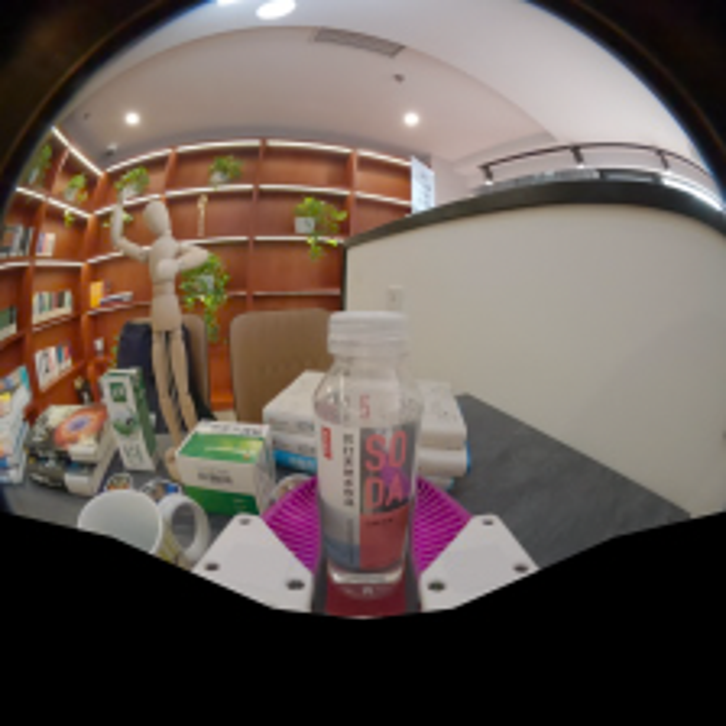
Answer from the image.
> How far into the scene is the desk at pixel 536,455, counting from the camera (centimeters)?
Approximately 34.3 centimeters
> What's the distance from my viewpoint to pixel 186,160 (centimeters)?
Approximately 157.0 centimeters
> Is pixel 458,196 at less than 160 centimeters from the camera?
No
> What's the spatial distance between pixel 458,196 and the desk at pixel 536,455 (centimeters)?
Approximately 280.7 centimeters
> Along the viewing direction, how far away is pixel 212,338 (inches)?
Approximately 81.0 inches
